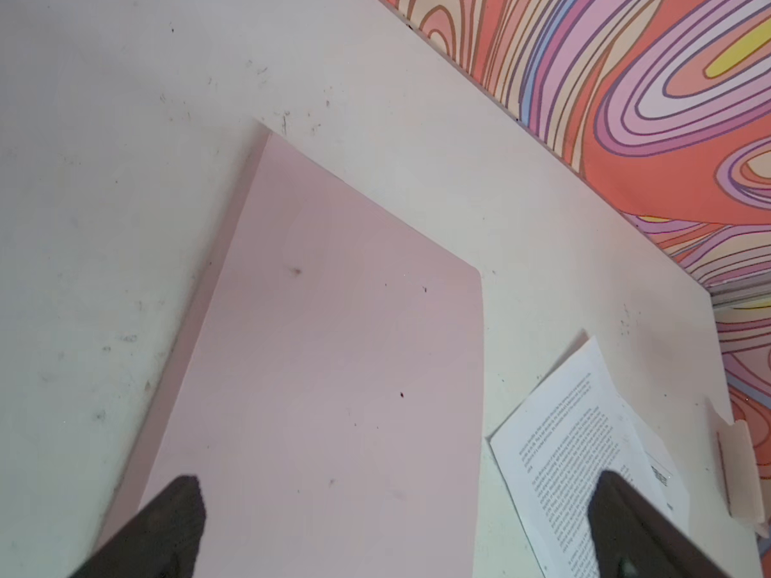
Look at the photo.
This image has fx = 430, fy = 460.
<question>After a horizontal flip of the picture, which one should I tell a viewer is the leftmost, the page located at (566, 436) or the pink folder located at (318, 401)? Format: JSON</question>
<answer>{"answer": "the page"}</answer>
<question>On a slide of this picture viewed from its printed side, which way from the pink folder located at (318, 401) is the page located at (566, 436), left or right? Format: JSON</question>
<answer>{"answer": "right"}</answer>
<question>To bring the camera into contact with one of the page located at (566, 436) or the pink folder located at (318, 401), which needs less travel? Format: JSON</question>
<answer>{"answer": "the pink folder"}</answer>
